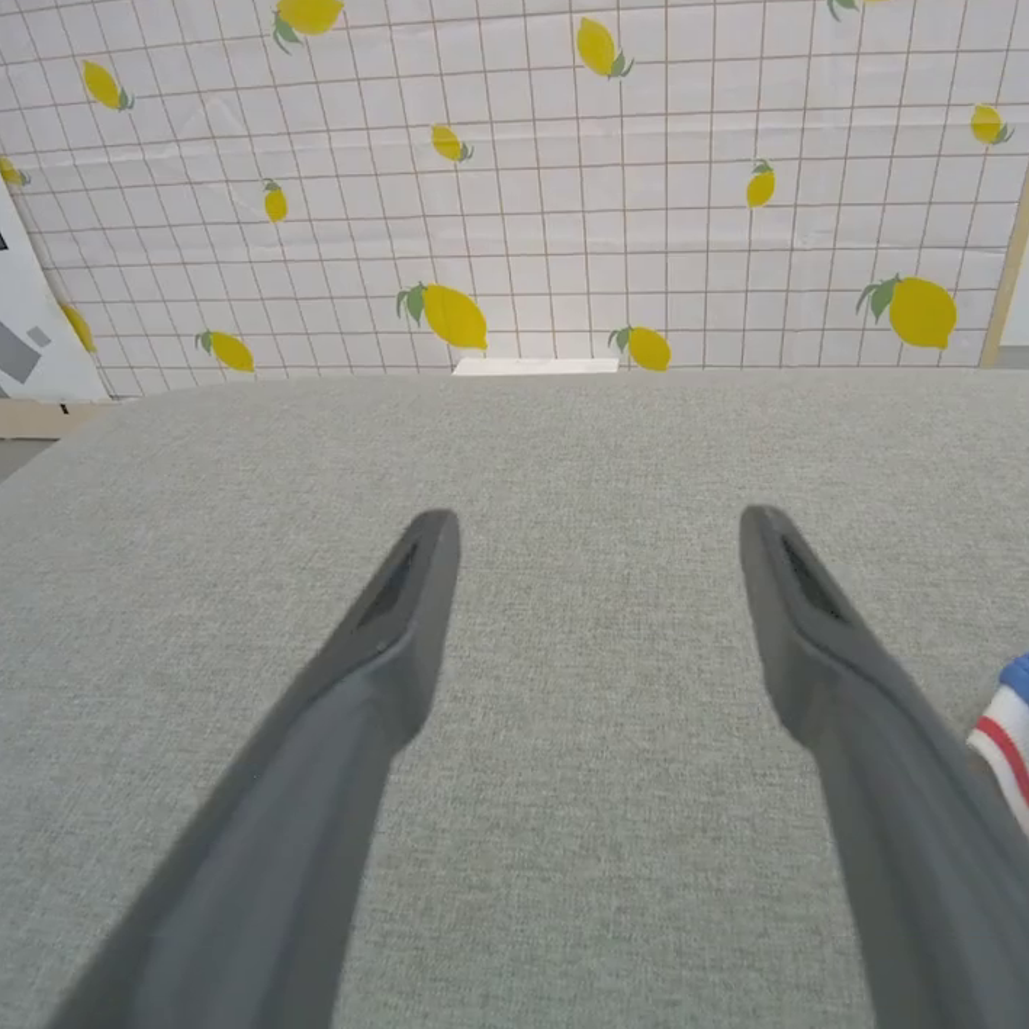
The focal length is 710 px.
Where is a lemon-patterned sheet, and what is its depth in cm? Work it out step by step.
Location: (363, 177)
Endpoints: (13, 190), (1022, 190)
Size in pixels = 1022 - 13 = 1009 px
True size: about 126.4 cm
Depth = focal length * true size / size in pixels = 710 * 126.4 / 1009 = 88.9 cm
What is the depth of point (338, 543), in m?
0.294
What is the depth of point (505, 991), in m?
0.158
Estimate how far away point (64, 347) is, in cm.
107.5
